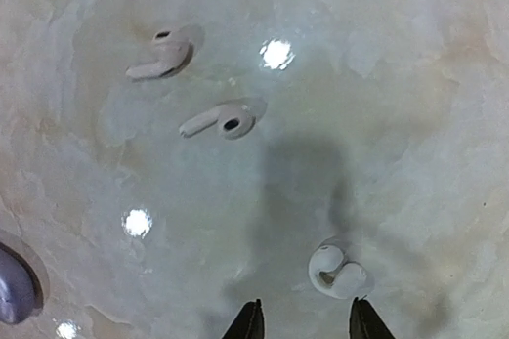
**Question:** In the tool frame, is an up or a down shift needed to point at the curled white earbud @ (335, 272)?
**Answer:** down

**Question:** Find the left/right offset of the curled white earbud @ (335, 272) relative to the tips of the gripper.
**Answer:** 1.5 cm right

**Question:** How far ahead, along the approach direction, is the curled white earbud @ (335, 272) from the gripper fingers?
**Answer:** around 4.9 cm

